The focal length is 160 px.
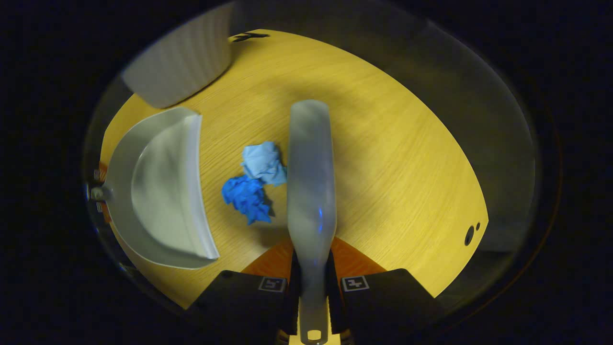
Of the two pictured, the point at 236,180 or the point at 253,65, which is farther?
the point at 253,65

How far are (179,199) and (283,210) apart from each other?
0.134 meters

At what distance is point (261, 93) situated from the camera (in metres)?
0.176

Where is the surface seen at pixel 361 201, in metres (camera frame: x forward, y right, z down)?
(0.162, 0.061, 0.033)

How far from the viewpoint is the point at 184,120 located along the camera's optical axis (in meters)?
0.151

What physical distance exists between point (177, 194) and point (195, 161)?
5.4 cm

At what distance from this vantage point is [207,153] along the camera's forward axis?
153 mm

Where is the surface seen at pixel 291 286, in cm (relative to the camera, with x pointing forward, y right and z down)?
(6.2, -0.9, 6.8)

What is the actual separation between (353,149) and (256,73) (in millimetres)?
204

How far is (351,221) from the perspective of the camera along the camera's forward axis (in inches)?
6.16

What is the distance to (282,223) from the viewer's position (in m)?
0.150

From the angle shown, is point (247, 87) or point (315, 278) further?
point (247, 87)

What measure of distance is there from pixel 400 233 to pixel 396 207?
1.58 inches

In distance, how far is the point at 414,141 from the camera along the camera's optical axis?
190 mm

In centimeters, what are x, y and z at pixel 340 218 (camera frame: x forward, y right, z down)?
(15.6, 3.5, 5.2)

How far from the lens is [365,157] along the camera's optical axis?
0.173m

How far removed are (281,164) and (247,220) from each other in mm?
77

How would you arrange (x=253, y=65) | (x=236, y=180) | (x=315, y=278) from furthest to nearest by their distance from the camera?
(x=253, y=65) → (x=236, y=180) → (x=315, y=278)

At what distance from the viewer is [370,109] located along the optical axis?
7.51 inches

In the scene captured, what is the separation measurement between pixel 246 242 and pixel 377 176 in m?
0.172

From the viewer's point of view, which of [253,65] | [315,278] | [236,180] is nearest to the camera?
[315,278]

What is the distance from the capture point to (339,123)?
0.177 m
